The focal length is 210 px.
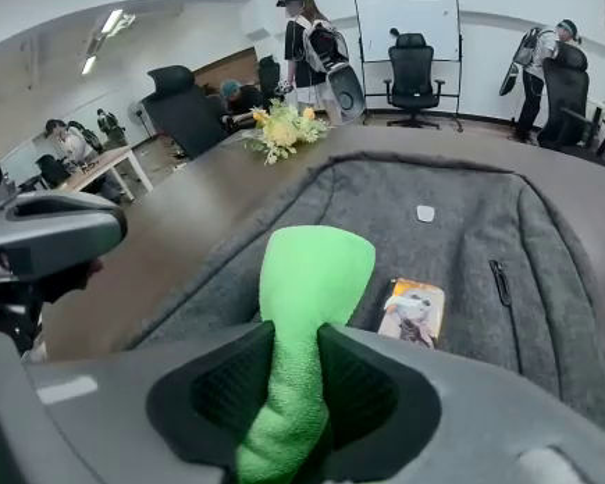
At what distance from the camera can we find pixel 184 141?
38.56 inches

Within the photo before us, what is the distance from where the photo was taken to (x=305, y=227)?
0.433ft

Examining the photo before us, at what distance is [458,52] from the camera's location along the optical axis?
4.770 feet

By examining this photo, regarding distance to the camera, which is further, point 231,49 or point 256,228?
point 231,49

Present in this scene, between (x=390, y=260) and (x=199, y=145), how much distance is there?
1255 mm

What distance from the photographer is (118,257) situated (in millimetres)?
296

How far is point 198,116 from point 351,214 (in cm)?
128.6

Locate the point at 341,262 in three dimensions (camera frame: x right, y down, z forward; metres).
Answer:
(0.023, 0.012, 0.122)

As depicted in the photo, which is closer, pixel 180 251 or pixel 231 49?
pixel 180 251

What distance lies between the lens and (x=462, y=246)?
0.161 meters

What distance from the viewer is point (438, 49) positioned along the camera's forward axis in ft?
5.009

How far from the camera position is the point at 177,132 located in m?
0.941

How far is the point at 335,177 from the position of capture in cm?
25.2

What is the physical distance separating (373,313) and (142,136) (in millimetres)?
6123

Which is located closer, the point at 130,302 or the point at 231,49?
the point at 130,302

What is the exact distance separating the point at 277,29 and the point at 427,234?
3759mm

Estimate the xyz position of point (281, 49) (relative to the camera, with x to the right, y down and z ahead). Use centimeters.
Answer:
(-31.2, -292.2, 244.6)

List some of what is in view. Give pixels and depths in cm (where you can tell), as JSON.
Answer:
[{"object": "whiteboard", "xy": [408, 25]}, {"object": "green cloth", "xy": [312, 278], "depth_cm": 11.4}]
